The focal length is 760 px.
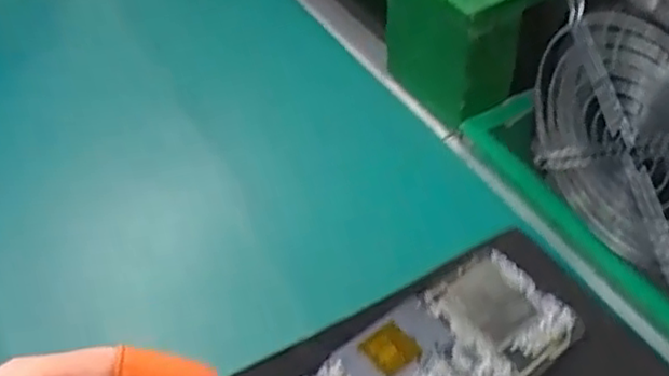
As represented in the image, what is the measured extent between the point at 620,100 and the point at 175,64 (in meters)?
0.61

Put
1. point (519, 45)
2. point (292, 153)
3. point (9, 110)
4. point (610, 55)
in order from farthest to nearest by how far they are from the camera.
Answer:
point (292, 153), point (9, 110), point (519, 45), point (610, 55)

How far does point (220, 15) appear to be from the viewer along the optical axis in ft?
2.70

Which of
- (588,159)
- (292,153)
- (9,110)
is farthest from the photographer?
(292,153)

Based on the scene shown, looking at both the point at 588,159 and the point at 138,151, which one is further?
the point at 138,151

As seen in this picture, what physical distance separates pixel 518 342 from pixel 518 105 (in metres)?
0.18

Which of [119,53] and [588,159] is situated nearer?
[588,159]

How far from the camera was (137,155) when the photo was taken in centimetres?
99.5

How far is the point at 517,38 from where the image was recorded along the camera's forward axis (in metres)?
0.47

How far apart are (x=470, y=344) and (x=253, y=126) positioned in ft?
2.18

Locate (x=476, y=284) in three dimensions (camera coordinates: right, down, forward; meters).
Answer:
(0.078, 0.053, 0.411)

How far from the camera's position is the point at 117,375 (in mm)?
351

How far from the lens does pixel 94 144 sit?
0.98 meters

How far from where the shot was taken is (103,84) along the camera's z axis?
903 millimetres

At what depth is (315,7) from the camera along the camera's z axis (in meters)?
0.77

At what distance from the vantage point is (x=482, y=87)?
486mm

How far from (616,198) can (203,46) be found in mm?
568

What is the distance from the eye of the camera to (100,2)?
0.80m

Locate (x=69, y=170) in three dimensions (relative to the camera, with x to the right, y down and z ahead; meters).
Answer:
(-0.331, -0.022, 1.011)

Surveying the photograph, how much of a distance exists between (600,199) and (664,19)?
110 mm

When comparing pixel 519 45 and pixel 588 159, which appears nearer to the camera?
pixel 588 159

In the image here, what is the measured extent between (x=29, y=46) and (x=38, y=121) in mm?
121

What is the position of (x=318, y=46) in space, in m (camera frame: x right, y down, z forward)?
(-0.017, -0.161, 0.870)
